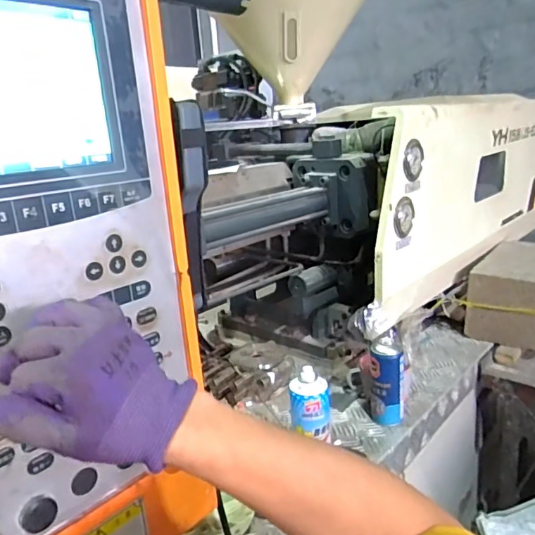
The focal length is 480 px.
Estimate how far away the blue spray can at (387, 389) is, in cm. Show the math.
Opposite edges: (387, 343), (387, 426)
Actual size ≈ 16.5 cm
Apparent size = 426 − 343 = 83 px
Depth = focal length × actual size ÷ apparent size = 480 × 16.5 ÷ 83 = 95.4 cm
